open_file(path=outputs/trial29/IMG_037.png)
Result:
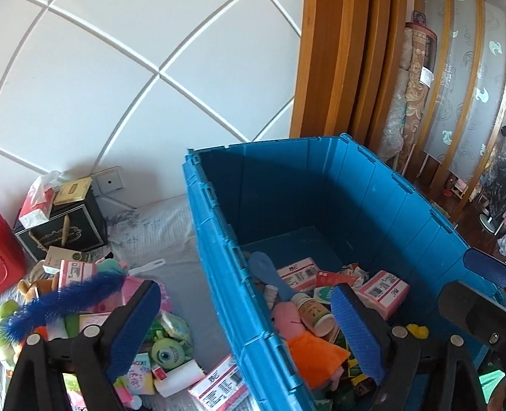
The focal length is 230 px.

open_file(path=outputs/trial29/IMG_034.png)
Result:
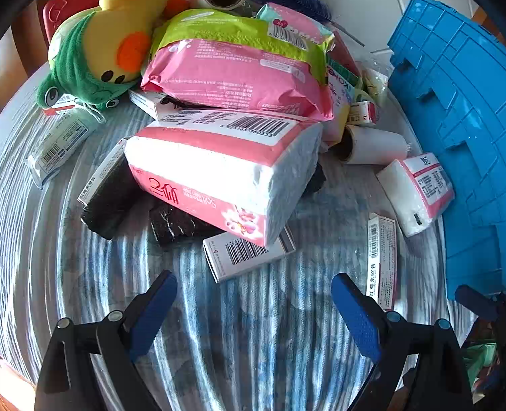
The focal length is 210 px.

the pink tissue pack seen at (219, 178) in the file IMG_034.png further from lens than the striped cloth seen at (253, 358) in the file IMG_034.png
nope

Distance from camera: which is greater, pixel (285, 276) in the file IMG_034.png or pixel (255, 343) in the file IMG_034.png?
pixel (285, 276) in the file IMG_034.png

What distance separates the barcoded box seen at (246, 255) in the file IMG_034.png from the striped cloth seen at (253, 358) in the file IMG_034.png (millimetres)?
89

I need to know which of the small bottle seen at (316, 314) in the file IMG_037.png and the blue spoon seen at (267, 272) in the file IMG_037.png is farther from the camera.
blue spoon

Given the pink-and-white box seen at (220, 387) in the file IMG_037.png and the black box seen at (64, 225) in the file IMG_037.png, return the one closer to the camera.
pink-and-white box

